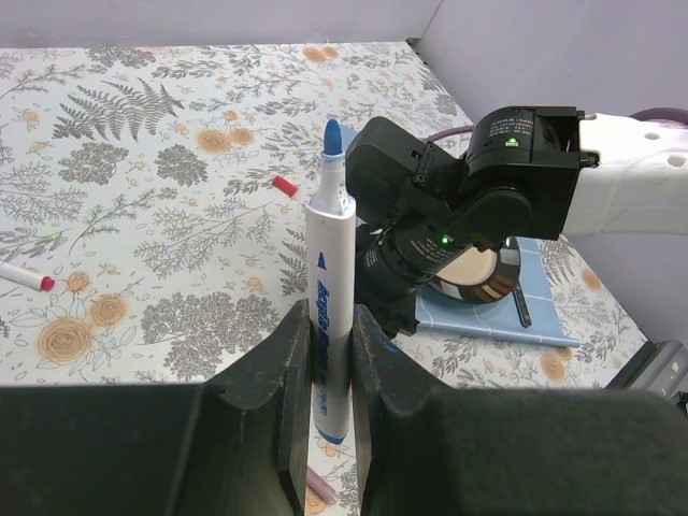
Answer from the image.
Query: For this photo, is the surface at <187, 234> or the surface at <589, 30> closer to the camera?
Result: surface at <187, 234>
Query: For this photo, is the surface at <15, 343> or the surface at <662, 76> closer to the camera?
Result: surface at <15, 343>
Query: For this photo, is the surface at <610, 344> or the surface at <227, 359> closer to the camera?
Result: surface at <227, 359>
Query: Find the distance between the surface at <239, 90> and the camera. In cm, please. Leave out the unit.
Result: 59.4
